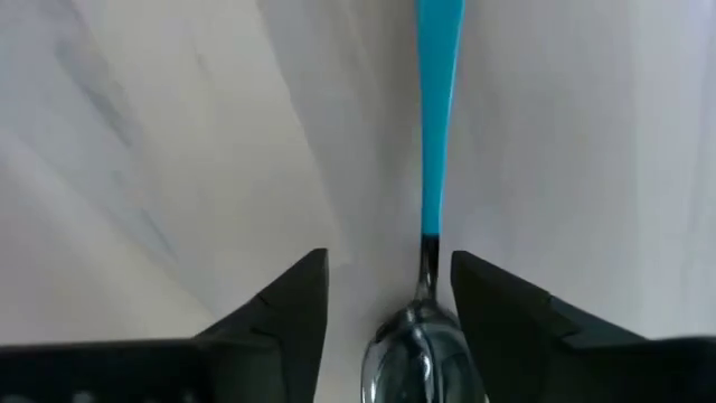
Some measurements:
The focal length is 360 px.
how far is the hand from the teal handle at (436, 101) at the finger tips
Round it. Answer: 0.05 m.
